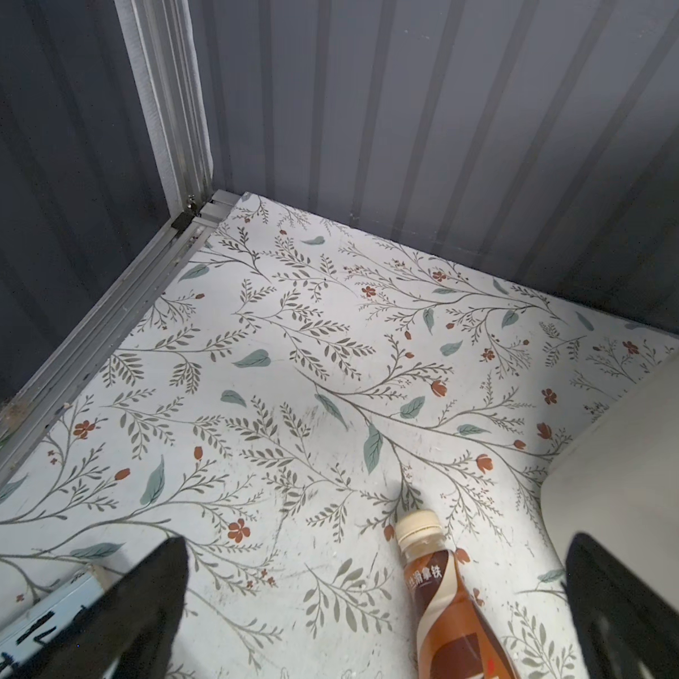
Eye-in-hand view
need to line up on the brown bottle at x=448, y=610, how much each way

Right 4.6 centimetres, down 15.1 centimetres

